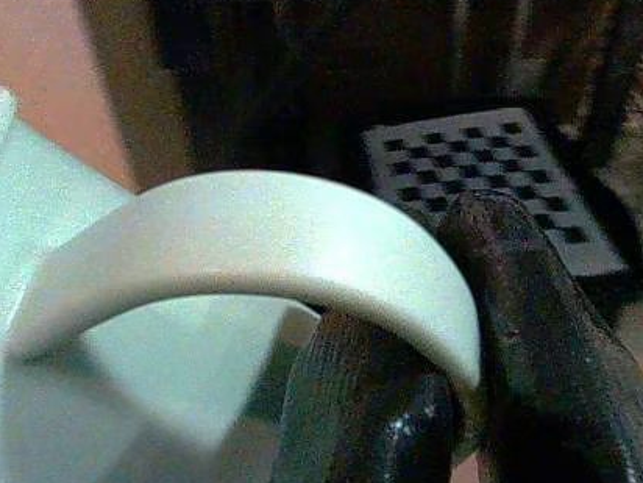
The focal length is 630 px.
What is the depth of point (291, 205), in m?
0.064
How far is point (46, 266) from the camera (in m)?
0.077
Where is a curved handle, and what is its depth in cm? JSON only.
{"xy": [311, 239], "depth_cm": 6.2}
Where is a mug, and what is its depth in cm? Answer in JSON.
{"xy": [58, 443], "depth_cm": 7.6}
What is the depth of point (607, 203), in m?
0.882
